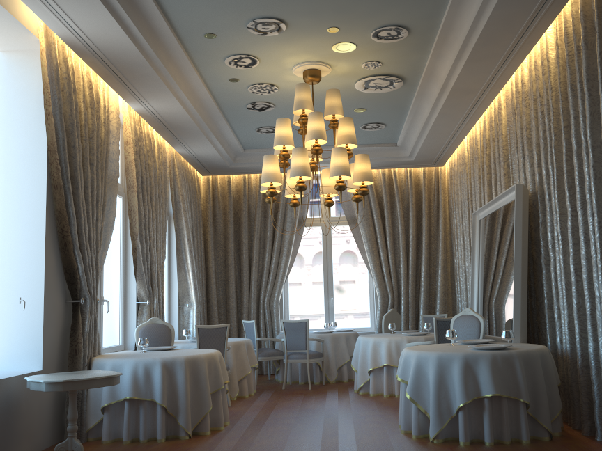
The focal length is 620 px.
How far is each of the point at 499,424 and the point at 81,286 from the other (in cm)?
447

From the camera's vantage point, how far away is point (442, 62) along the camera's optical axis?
7633mm

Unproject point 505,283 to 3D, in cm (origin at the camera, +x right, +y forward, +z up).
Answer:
(250, 751, -71)

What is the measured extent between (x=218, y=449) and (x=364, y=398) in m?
3.35

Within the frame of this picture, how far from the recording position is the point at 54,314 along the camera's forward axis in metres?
6.39

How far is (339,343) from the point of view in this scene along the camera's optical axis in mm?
10714

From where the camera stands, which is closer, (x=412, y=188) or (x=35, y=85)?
(x=35, y=85)

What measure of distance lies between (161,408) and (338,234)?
13.5 m

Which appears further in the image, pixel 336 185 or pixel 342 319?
pixel 342 319

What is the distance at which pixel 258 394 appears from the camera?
944 centimetres

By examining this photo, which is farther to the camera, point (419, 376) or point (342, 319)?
point (342, 319)

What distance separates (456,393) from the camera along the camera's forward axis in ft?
18.7

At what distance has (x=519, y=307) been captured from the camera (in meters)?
6.80

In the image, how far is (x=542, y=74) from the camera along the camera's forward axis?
22.3ft

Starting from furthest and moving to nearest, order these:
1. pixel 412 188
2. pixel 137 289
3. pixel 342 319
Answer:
1. pixel 342 319
2. pixel 412 188
3. pixel 137 289

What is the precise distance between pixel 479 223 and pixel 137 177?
5009 mm

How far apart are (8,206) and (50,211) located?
0.40 meters

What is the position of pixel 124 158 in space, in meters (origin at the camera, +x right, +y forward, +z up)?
(-2.63, 9.26, 1.00)

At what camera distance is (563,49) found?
630 cm

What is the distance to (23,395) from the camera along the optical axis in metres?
5.70

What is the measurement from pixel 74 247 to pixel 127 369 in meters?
1.40

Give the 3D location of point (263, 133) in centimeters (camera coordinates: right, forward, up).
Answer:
(-64, 1072, 159)

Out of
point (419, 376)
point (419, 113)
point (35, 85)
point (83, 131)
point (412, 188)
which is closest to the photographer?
point (419, 376)
